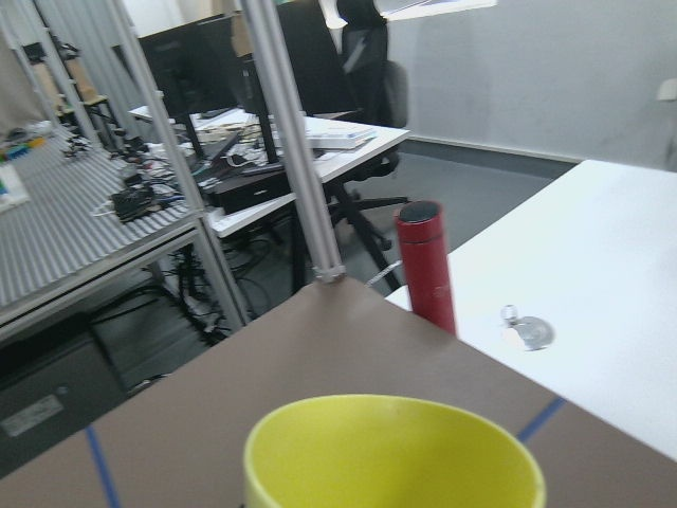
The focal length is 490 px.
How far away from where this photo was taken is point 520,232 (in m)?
0.91

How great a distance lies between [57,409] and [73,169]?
102.1 centimetres

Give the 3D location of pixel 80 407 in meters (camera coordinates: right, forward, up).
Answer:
(-0.748, 1.423, -0.441)

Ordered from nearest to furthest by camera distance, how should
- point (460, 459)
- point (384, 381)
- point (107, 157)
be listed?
point (460, 459) → point (384, 381) → point (107, 157)

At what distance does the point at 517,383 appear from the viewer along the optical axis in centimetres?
52.1

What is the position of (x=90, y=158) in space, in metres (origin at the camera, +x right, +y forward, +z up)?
(-1.043, 2.063, 0.411)

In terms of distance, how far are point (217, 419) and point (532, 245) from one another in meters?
0.60

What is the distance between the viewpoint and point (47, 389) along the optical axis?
4.416ft

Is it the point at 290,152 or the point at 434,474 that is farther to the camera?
the point at 290,152

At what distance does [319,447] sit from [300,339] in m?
0.53

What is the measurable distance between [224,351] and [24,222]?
1218mm

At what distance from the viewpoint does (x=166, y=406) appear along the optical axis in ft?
2.08

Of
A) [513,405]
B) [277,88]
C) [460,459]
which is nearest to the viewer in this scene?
[460,459]

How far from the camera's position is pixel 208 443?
0.56 meters

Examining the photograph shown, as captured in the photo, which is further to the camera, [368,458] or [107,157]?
[107,157]

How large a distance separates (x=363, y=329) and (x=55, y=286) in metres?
0.81

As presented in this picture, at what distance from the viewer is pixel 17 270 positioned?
1.24 meters

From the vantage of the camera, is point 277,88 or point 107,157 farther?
point 107,157

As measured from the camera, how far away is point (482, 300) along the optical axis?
77.6cm

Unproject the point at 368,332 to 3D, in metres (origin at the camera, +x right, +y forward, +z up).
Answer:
(0.040, 0.653, -0.102)

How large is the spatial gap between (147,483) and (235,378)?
15.7cm

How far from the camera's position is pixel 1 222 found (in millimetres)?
1623

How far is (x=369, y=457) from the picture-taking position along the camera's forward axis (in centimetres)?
15.6
